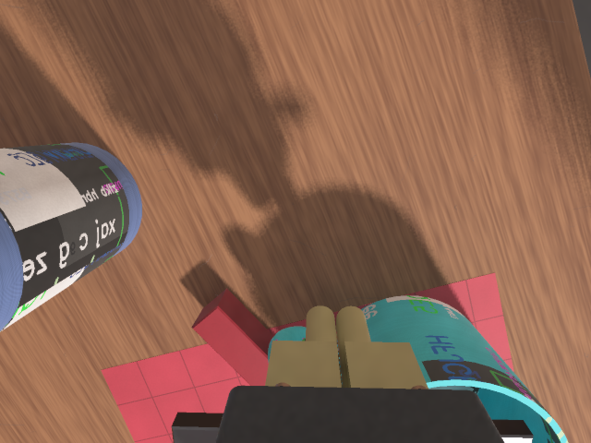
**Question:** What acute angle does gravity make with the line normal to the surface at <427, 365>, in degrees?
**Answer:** ~89 deg.

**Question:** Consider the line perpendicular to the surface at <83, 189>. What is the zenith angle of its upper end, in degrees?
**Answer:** ~90 deg.

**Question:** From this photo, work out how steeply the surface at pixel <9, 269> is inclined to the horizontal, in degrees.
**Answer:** ~90 deg.

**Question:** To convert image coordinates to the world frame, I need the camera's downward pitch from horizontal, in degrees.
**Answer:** ~75 deg.

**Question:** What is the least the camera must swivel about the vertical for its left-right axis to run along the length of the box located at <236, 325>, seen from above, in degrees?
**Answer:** ~49 deg.

